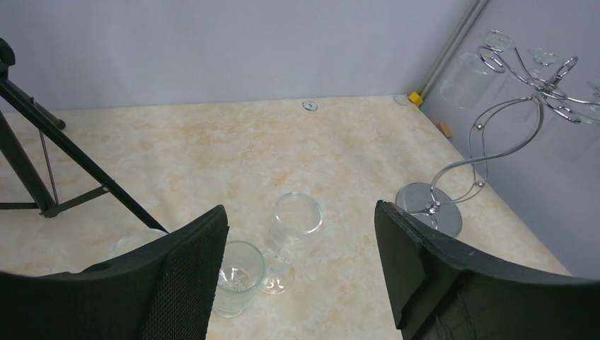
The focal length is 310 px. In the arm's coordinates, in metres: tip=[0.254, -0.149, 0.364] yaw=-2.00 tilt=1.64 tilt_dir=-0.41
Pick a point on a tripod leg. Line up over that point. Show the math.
Tripod leg: at (11, 148)
Spot straight below the gripper: below the picture
Gap right in the picture ~ -0.296 m
Gap up in the picture ~ 0.166 m
Picture right, in the arm's axes = (cos(yaw), sin(yaw)) = (cos(-2.00), sin(-2.00)) = (-0.416, -0.909)
Picture up, in the arm's axes = (-sin(yaw), cos(yaw)) = (0.909, -0.416)
Move = gap right * picture right + gap up * picture up = -0.296 * (-0.416, -0.909) + 0.166 * (0.909, -0.416) = (0.274, 0.200) m
Target = tip + move = (0.254, -0.149) + (0.274, 0.200) = (0.528, 0.051) m
Distance to move = sqrt(0.274**2 + 0.200**2) = 0.339 m
Lined up already (within 0.02 m)? 0.339 >= 0.02, so no
